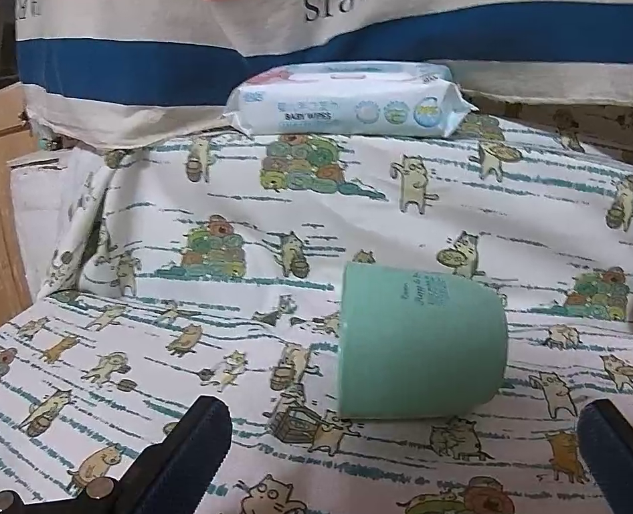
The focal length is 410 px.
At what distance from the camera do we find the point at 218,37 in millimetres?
379

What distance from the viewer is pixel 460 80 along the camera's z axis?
1.257 feet

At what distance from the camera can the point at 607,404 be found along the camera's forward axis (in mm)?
84

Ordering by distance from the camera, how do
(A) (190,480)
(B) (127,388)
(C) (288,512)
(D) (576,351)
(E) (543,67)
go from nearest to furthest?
(A) (190,480)
(C) (288,512)
(B) (127,388)
(D) (576,351)
(E) (543,67)

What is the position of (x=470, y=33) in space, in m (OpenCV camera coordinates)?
(0.138, -0.223, 0.339)

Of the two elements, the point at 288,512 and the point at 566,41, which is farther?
the point at 566,41

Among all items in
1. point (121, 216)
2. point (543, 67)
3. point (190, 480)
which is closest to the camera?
point (190, 480)

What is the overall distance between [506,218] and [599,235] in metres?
0.09

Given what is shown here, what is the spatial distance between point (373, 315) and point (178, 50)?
327 millimetres

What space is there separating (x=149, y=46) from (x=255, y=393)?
327mm

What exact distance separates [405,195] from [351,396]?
0.20 m

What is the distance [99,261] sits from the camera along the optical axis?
0.39 metres

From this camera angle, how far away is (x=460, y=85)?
1.275 feet

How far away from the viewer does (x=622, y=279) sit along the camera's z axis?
0.31 metres

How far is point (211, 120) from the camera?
15.37 inches

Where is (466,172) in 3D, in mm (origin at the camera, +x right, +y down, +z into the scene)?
(122, -71, 319)

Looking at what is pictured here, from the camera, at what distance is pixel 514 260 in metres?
0.34

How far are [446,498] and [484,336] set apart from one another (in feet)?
0.28

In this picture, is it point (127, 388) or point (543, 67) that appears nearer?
point (127, 388)

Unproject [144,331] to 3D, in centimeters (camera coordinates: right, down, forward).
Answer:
(-15.2, 6.1, 33.3)

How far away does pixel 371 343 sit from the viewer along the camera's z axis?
7.50 inches

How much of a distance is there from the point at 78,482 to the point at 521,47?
485 millimetres

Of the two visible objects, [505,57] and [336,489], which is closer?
[336,489]
